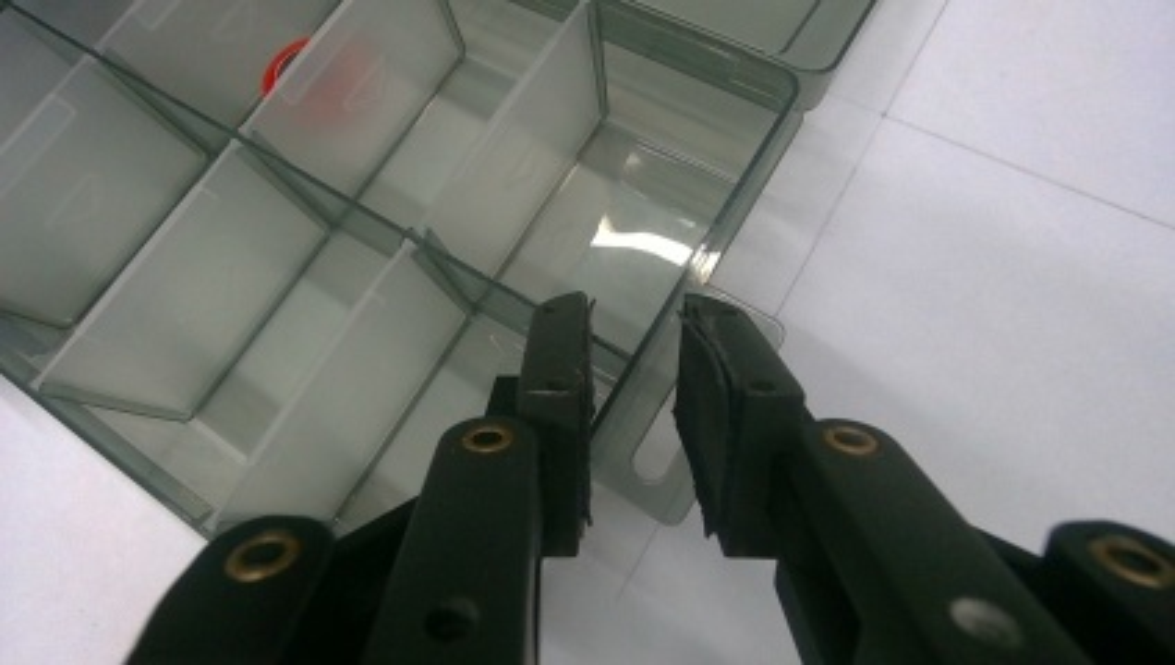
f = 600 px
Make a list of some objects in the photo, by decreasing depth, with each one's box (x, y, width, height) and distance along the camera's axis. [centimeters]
- red ring: [260, 36, 50, 61]; 17.4 cm
- clear plastic compartment box: [0, 0, 801, 532]; 14.5 cm

